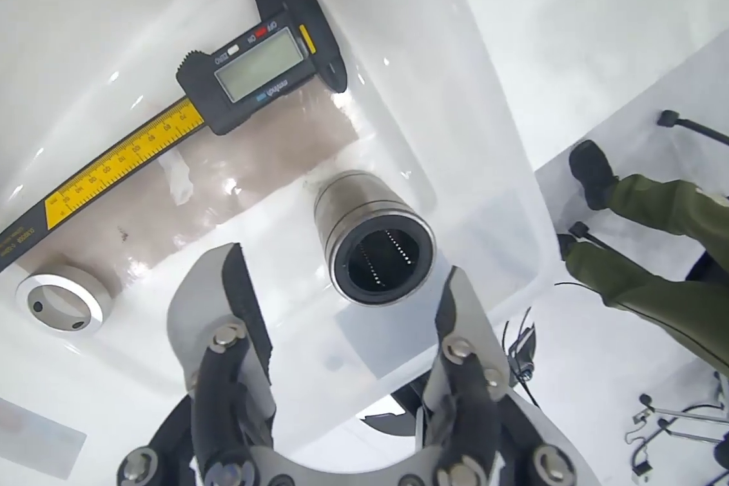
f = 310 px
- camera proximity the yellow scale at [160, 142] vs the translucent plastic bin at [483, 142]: the yellow scale
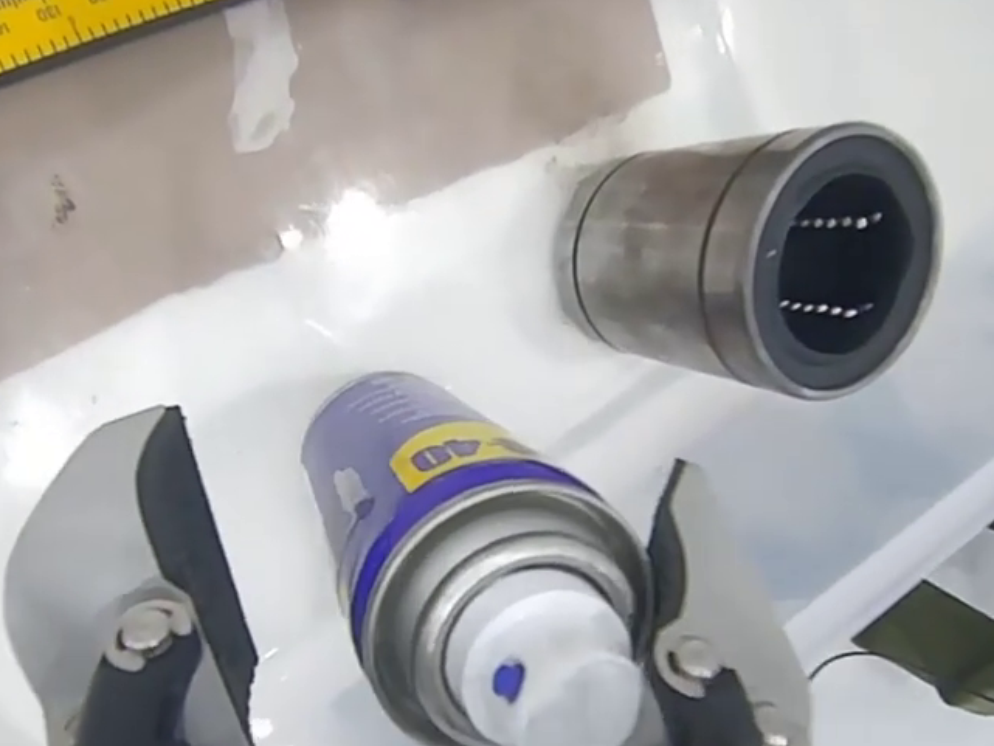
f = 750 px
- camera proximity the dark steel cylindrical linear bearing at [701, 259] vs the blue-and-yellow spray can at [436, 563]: the blue-and-yellow spray can
